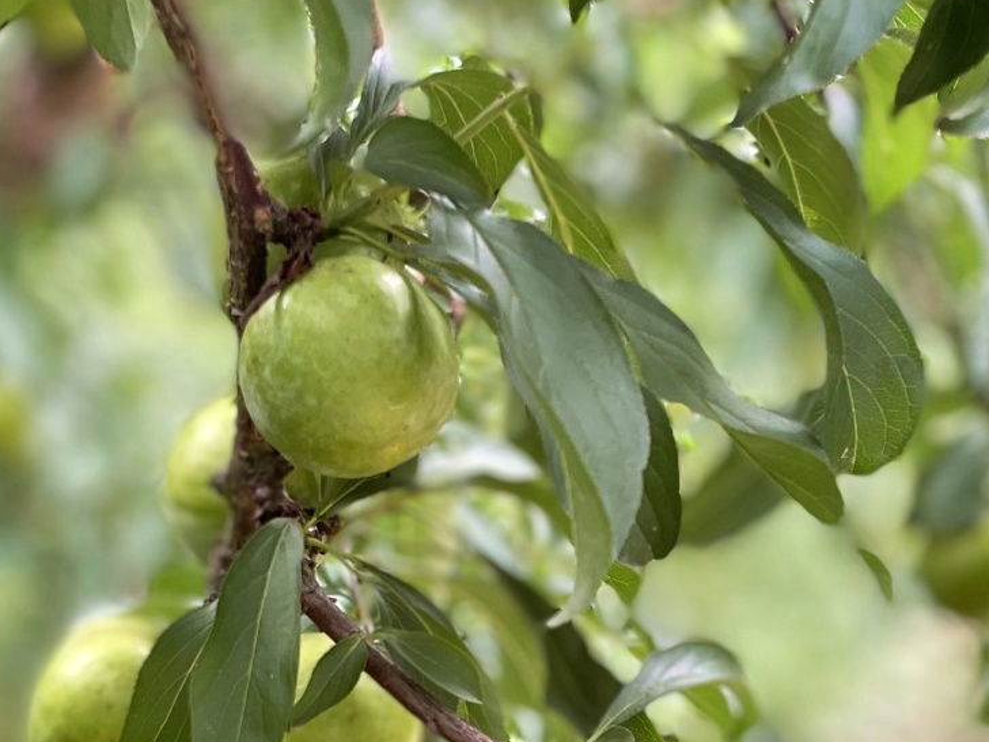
Input: Need depth of pixel (x=487, y=108) from the camera. Round it. Tell me briefly.
Output: Roughly 13 inches.
Input: I'd like the distance from the camera to the green plum at (x=349, y=368). Round it. Answer in a sentence.
Output: That's 12 inches.
Input: the depth at the cluster of plums? Round it. Tell me briefly.
Output: Around 12 inches.
Input: Camera distance of pixel (x=381, y=328)? Round it. Answer in a sentence.
Output: The camera is 12 inches from pixel (x=381, y=328).
Input: I'm checking: pixel (x=963, y=48) further than 9 inches from the camera?
Output: Yes
Input: Quick one: depth of pixel (x=315, y=351)? Round it. Tell me briefly.
Output: 12 inches.
